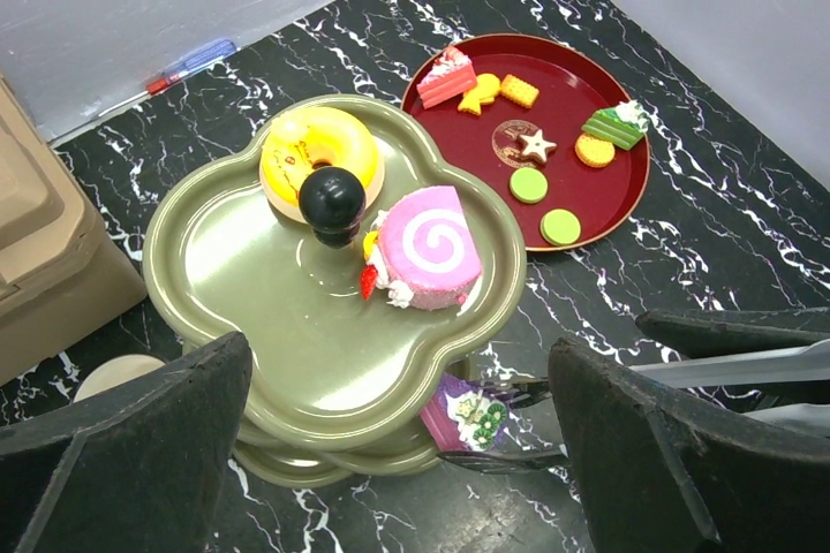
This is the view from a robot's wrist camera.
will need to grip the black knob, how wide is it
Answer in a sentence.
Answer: The breadth of the black knob is about 1.1 inches.
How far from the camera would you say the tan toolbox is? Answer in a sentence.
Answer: The camera sees the tan toolbox at a depth of 12.9 inches.
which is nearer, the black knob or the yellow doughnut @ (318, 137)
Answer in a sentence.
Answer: Between the black knob and the yellow doughnut @ (318, 137), the one closer to the camera is the black knob.
